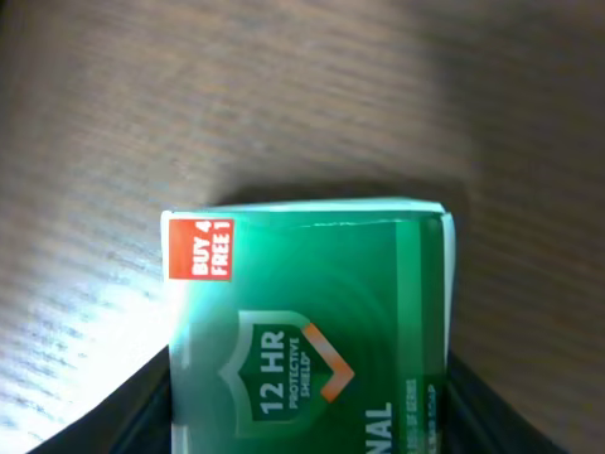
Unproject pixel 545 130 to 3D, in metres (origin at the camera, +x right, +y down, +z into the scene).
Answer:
(0.061, -0.024, 0.101)

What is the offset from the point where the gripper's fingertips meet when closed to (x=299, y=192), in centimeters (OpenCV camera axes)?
(-0.1, -4.3, 0.8)

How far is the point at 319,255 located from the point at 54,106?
8.3 cm

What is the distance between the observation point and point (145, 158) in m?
0.10

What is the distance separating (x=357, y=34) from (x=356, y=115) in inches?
0.82

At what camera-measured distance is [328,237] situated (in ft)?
0.23

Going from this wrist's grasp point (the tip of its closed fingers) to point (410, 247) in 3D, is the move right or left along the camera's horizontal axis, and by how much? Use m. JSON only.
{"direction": "right", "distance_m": 0.018}

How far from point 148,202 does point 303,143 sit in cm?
4.2

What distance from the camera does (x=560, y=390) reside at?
0.325 ft

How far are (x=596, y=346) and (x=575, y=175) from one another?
0.139 ft

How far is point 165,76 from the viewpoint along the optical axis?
0.343ft

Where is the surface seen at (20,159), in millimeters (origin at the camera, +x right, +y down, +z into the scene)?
(-72, -17, 105)

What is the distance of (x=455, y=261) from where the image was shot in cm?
10.1

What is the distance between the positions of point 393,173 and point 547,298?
0.160ft

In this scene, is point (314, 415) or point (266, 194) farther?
point (266, 194)

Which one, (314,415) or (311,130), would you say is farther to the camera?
(311,130)

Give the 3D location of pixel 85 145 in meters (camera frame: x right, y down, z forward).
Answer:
(-0.056, -0.021, 0.105)

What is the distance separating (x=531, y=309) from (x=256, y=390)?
0.07 meters

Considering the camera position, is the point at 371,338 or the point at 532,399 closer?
the point at 371,338

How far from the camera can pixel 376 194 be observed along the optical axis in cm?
10.2

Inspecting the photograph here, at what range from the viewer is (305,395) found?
70mm

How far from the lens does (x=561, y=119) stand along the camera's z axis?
10.1 centimetres

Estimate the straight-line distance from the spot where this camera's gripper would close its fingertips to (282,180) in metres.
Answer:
0.05

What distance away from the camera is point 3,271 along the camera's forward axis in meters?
0.10
